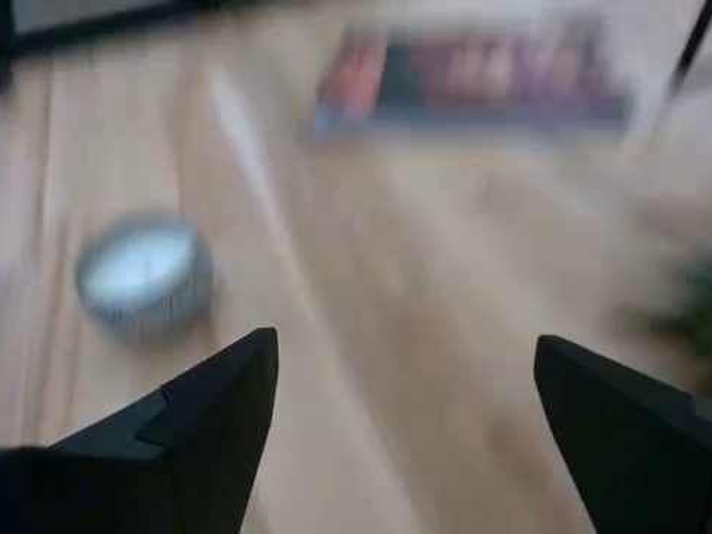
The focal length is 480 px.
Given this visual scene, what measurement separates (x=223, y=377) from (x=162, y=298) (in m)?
0.150

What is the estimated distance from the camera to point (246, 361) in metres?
0.086

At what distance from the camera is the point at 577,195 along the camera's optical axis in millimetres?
267

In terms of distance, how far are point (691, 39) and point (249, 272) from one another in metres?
0.336

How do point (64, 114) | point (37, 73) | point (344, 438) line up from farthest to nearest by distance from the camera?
point (37, 73), point (64, 114), point (344, 438)

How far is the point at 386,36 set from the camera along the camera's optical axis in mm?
415

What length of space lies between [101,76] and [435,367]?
0.411m

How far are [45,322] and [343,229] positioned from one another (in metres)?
0.161

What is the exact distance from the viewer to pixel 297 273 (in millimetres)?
250

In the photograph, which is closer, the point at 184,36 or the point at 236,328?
the point at 236,328

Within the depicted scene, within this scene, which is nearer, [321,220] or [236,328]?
[236,328]

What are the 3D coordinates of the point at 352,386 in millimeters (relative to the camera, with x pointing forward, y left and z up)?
(204, 2, -51)

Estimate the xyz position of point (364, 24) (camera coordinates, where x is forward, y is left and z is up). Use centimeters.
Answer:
(44.3, -0.8, 22.4)

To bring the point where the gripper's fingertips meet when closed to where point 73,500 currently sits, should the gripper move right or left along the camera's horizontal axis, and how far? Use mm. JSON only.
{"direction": "left", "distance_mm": 38}

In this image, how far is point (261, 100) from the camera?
1.228 feet

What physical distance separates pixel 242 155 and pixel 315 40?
17.1 cm

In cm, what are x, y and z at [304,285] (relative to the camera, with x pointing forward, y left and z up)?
(24.4, 2.6, -1.0)

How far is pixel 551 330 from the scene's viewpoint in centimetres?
21.1

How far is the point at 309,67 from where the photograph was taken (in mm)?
403

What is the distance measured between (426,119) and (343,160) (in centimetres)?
6.9

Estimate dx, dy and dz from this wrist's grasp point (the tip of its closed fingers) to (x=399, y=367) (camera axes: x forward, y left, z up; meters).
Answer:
(0.099, -0.006, -0.024)

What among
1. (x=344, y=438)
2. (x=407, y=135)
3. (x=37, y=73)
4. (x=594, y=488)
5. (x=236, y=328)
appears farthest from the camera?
(x=37, y=73)

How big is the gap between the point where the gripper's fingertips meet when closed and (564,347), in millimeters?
32

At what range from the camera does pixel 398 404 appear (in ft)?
0.645

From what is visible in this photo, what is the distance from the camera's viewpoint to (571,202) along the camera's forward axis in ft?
0.862

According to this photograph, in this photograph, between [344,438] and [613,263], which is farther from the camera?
[613,263]

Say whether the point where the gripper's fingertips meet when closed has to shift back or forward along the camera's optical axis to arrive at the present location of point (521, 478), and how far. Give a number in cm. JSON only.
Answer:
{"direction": "forward", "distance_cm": 6.3}
